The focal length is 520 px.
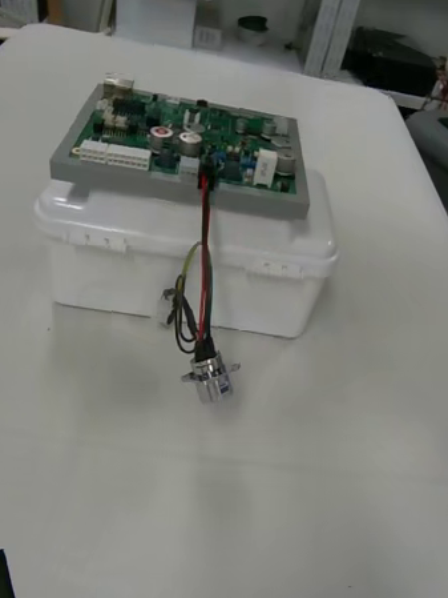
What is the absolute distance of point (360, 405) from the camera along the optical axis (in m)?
0.45

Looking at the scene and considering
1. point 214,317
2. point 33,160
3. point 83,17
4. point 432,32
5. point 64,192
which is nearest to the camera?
point 64,192

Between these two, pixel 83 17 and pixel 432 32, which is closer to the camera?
pixel 83 17

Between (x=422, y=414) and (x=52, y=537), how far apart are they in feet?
1.04

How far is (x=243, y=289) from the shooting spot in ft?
1.49

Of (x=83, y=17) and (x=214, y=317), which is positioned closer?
(x=214, y=317)

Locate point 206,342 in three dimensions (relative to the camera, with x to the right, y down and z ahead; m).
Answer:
(-0.013, 0.034, 0.400)

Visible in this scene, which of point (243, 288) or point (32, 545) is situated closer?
point (32, 545)

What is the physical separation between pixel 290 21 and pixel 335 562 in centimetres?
299.6

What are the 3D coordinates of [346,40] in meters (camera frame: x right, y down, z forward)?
(0.593, -1.246, 2.546)

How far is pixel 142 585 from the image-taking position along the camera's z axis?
31.6 centimetres

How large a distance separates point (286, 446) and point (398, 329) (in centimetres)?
20.6

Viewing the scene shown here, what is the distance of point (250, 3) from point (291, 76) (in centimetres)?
200.1

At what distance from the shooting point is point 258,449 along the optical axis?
402mm

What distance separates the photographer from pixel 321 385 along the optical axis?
0.46 m

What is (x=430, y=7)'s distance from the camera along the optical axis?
108.64 inches

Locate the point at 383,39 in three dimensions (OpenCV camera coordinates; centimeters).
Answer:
(86.3, -140.0, 283.1)

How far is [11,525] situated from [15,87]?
2.305 feet

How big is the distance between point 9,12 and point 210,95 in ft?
6.89

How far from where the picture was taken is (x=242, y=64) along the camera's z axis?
1.09m

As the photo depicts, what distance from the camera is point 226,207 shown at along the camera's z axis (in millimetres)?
404

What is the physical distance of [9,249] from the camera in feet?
1.76

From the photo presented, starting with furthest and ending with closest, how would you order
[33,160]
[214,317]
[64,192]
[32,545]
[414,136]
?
[414,136] > [33,160] > [214,317] > [64,192] > [32,545]
